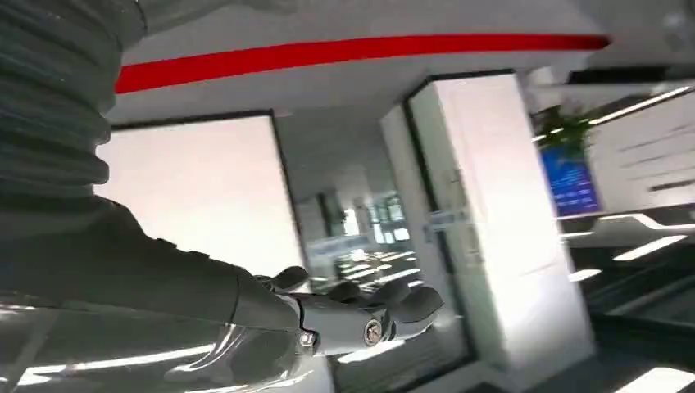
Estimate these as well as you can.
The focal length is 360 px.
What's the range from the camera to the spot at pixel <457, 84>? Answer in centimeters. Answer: 308cm.
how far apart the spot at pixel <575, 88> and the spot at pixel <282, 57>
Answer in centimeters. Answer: 66cm.
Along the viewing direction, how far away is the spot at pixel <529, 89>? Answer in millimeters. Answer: 3513mm.
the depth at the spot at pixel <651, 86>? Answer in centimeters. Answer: 68cm.
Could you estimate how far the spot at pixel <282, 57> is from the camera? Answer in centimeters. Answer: 68cm.
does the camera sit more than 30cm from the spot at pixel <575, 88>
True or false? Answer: True.
